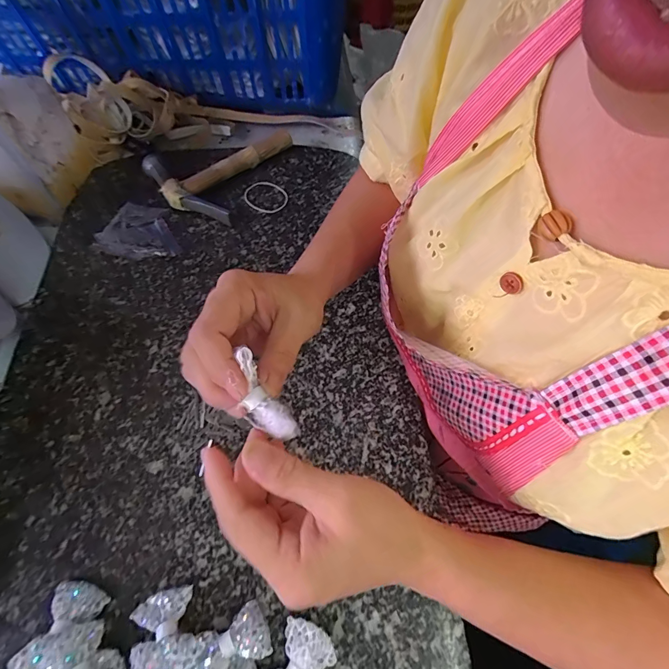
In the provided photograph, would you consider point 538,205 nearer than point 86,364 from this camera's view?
Yes

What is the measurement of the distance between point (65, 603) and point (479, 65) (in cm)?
42.7

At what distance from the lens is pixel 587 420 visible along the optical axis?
0.168 metres

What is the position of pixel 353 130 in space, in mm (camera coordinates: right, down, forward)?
(29, -313, 566)

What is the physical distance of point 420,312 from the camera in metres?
0.282

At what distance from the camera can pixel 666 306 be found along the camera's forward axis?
141mm

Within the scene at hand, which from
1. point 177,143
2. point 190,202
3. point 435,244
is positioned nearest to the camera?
point 435,244

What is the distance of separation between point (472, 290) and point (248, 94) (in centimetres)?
48.7

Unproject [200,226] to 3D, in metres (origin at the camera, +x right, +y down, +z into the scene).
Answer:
(-0.159, -0.129, 0.439)

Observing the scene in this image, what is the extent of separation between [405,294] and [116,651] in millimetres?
319

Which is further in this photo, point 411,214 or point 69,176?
point 69,176

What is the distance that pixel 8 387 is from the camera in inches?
13.47

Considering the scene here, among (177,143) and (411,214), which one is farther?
(177,143)

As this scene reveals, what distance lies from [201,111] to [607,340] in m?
0.584

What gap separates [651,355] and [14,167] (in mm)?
570

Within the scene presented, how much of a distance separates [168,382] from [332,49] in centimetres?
47.4

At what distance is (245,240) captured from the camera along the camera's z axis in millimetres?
428

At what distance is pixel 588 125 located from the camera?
0.525 feet

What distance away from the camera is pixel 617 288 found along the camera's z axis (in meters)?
0.157

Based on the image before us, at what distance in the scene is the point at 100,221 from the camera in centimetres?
44.2

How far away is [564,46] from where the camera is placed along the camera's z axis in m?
0.165

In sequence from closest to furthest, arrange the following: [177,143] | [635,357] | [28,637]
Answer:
[635,357] < [28,637] < [177,143]

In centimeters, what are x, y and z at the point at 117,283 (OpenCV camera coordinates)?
(-23.4, -5.5, 39.7)
